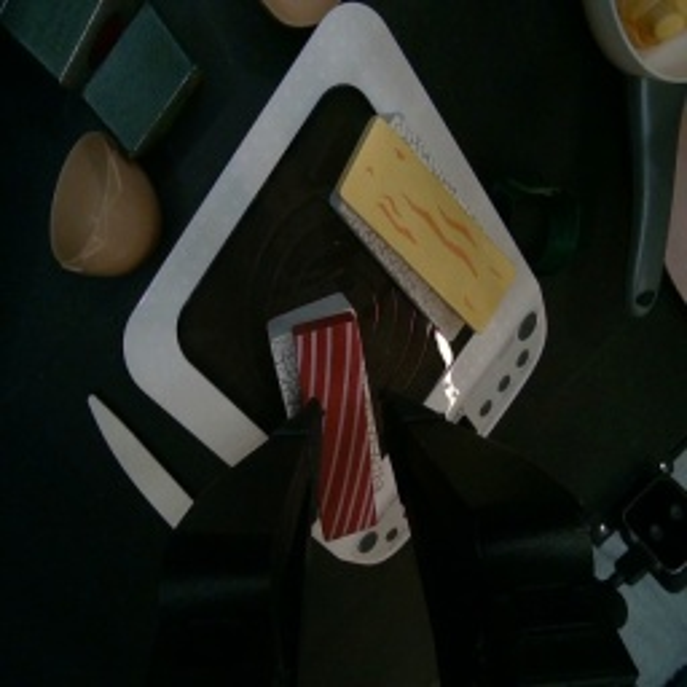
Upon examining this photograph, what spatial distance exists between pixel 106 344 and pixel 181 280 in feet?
0.186

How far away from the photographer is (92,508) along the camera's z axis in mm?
231

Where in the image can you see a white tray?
(189, 283)

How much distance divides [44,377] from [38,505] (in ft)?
0.190

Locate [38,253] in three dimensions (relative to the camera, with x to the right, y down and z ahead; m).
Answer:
(-0.142, -0.032, 0.193)

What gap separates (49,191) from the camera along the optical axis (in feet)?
0.616

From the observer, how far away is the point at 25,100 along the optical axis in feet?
0.583

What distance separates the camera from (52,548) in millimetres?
232

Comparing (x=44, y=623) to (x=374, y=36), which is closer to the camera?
(x=374, y=36)

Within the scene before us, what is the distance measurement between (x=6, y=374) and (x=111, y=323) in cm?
5.4

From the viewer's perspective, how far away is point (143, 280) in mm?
203

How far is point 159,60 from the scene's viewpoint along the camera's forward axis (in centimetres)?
15.9

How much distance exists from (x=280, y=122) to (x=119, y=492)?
0.173 metres

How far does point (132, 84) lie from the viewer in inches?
6.26

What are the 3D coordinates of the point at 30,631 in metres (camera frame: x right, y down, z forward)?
(-0.184, 0.125, 0.244)

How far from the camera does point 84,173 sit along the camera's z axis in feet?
0.596
